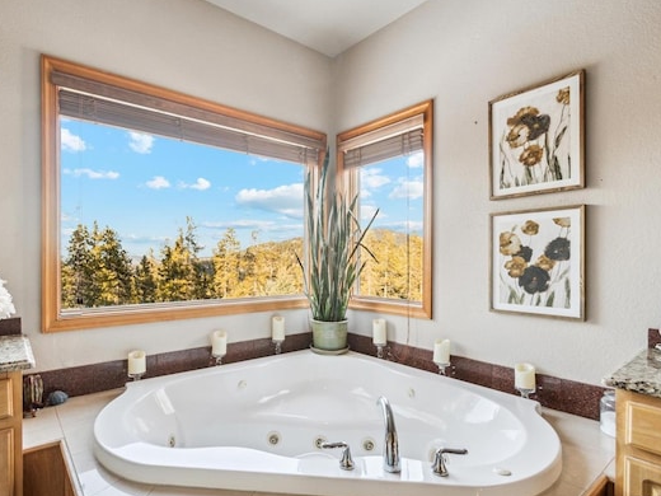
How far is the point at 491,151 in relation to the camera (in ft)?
6.50

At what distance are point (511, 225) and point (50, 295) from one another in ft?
7.30

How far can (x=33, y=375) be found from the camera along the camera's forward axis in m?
1.61

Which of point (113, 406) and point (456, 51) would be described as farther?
point (456, 51)

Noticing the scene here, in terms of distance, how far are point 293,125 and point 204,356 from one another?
164 cm

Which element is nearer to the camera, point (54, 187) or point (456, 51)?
point (54, 187)

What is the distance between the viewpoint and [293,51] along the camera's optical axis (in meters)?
2.64

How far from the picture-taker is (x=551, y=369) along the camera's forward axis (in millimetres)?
1800

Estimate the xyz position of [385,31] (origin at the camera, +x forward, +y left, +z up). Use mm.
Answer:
(2502, -358, 1433)

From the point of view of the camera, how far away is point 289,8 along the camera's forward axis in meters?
2.30

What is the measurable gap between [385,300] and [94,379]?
68.1 inches

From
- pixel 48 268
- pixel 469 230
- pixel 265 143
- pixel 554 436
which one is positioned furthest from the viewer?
pixel 265 143

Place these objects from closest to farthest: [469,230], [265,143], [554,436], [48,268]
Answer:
[554,436]
[48,268]
[469,230]
[265,143]

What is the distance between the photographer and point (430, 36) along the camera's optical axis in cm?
226

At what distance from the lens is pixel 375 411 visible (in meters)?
2.22

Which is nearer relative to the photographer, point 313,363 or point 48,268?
point 48,268

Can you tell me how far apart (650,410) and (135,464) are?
1492mm

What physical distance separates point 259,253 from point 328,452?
1.28m

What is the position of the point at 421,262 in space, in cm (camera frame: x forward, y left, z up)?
(233, -54, -9)

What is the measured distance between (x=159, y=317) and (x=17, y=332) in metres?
0.63

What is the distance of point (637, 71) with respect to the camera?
5.16ft

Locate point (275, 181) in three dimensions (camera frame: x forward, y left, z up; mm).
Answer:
(2653, 399, 475)

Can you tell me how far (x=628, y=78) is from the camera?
1.59 m
